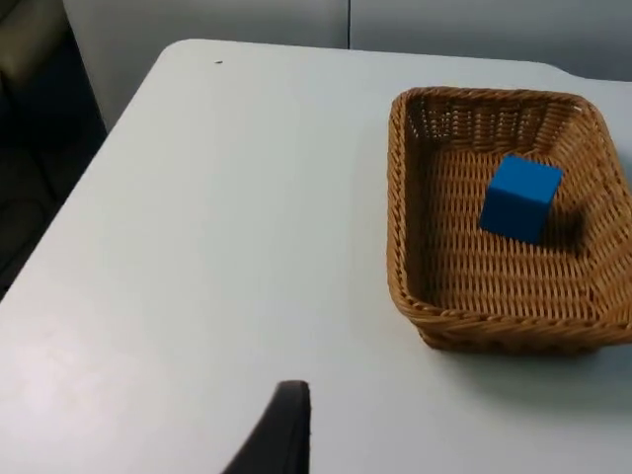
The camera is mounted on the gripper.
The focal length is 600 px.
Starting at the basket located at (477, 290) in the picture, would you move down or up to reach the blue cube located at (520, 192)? Up.
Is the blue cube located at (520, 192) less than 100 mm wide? Yep.
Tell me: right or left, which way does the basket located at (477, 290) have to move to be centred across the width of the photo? Left.
